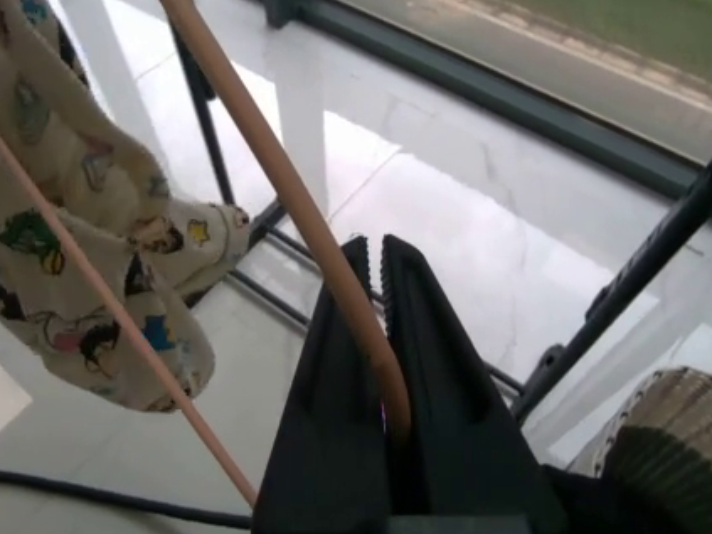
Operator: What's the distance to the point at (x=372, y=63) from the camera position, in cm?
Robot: 157.5
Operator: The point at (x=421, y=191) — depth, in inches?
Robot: 54.0
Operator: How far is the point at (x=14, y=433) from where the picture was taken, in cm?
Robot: 105.1
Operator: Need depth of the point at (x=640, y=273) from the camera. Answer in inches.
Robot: 24.9
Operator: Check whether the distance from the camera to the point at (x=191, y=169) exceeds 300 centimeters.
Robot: Nope.
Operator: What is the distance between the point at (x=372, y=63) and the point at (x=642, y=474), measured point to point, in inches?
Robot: 48.0
